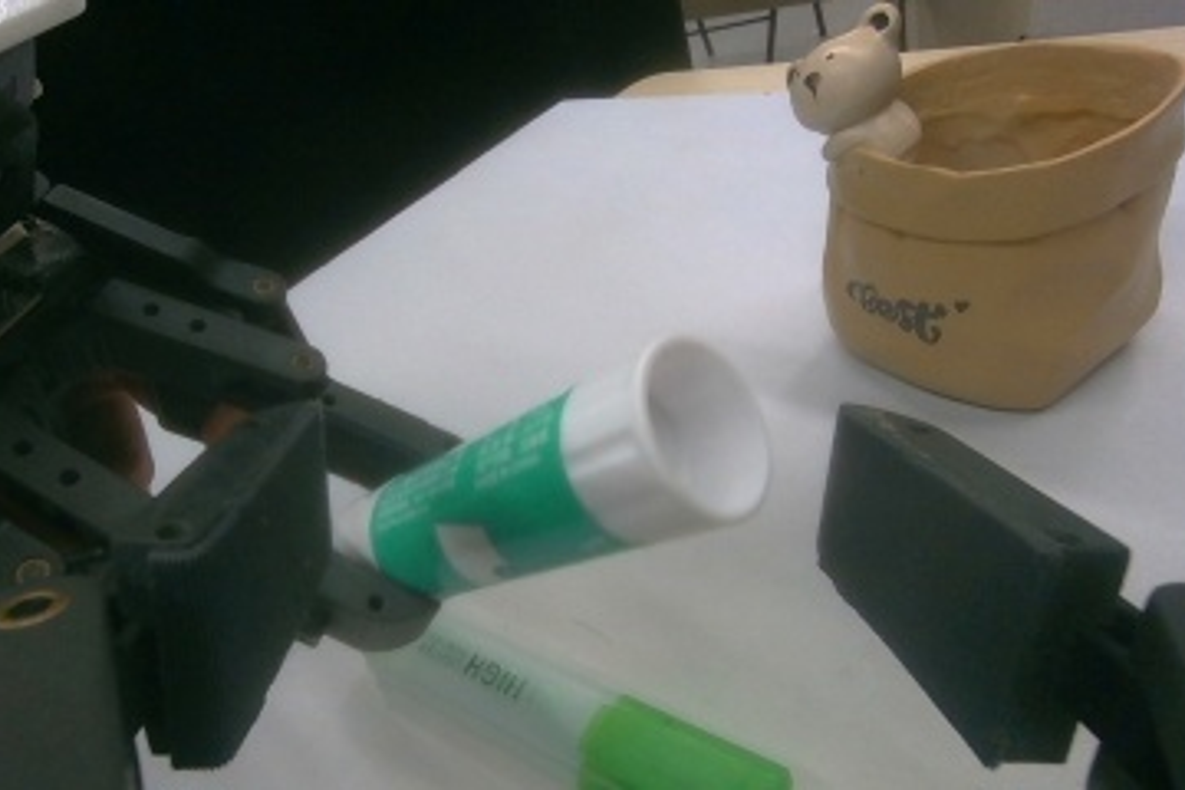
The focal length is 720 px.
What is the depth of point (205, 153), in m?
0.840
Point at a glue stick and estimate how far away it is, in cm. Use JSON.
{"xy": [630, 465], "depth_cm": 8.6}
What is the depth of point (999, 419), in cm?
20.3
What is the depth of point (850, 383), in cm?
23.4
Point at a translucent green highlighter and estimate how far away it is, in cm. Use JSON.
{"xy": [594, 735], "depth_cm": 16.2}
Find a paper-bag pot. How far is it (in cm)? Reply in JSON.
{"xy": [992, 238], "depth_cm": 17.0}
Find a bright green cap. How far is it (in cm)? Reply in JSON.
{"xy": [646, 752], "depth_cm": 15.5}
